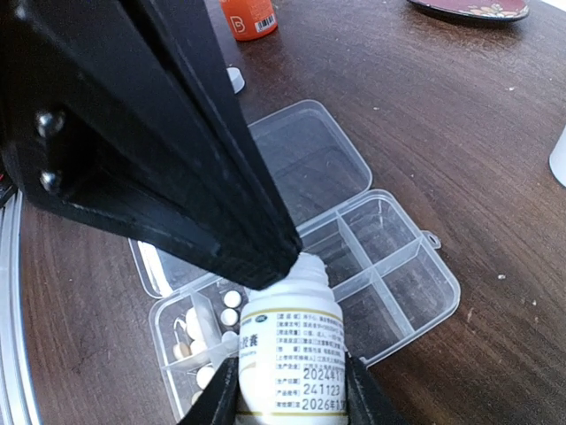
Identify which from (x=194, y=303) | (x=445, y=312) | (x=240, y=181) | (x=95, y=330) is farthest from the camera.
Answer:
(x=95, y=330)

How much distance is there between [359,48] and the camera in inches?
9.24

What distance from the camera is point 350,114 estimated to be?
0.623 feet

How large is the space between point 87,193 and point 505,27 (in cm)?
36.9

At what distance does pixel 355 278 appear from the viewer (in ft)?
0.387

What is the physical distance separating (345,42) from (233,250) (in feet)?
0.829

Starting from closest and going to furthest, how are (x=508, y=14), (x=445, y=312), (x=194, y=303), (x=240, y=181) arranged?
(x=240, y=181), (x=445, y=312), (x=194, y=303), (x=508, y=14)

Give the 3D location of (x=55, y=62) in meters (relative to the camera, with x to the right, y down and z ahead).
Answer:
(-0.036, -0.023, 0.033)

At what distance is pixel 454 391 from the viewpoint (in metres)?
0.093

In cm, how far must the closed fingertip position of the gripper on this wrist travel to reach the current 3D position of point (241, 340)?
2.4

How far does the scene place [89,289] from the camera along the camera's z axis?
0.548ft

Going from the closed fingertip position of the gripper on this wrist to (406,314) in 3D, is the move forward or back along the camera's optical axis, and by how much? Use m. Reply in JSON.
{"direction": "forward", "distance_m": 0.023}

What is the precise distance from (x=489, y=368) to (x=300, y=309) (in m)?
0.091

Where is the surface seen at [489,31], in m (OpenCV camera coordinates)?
(0.203, -0.179, 0.216)

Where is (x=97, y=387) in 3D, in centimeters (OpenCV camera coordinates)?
(-10.9, 10.2, 12.8)

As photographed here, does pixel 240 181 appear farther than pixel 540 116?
No

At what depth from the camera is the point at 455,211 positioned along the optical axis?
0.444 ft

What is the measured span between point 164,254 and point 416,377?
0.147 metres

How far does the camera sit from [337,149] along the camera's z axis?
17.6cm

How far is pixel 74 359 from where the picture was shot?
141 mm

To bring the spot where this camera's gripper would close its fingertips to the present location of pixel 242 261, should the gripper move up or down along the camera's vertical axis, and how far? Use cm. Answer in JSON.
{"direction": "up", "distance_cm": 4.3}

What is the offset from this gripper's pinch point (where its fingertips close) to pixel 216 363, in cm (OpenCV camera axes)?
(-3.3, 1.3, 2.7)

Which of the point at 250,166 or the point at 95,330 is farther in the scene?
the point at 95,330

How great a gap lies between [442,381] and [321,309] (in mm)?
70

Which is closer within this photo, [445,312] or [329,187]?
[445,312]

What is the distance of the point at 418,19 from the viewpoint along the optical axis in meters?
0.247

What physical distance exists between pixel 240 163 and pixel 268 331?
0.149 ft
